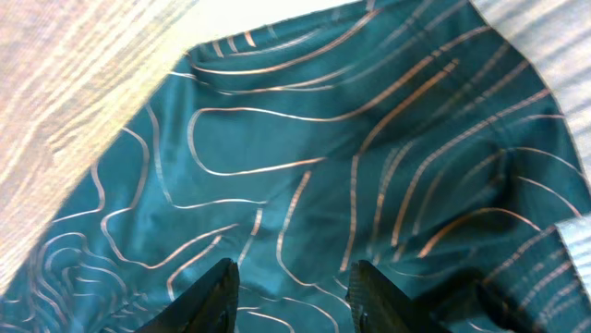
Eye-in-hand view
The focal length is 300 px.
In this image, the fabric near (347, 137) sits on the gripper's right.
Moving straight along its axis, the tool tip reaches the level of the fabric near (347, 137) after 2 inches.
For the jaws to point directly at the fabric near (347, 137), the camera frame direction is up.
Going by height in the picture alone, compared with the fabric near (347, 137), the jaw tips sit lower.
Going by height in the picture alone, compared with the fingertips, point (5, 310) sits lower.
